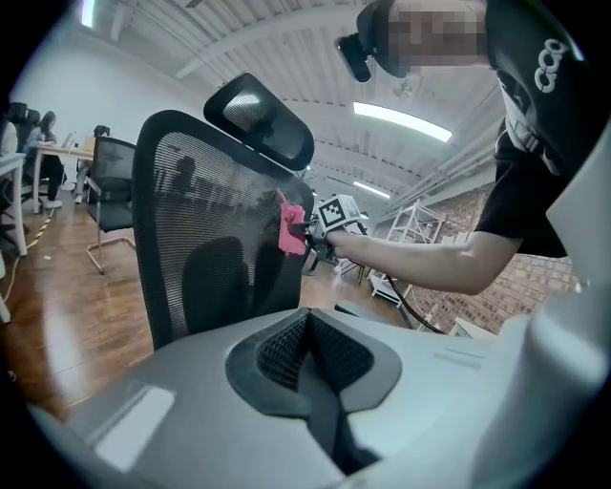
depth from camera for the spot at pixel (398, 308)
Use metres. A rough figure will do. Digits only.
2.2
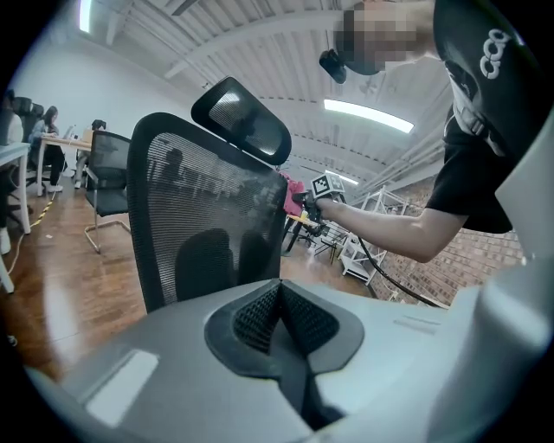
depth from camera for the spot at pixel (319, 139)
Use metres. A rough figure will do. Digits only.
3.3
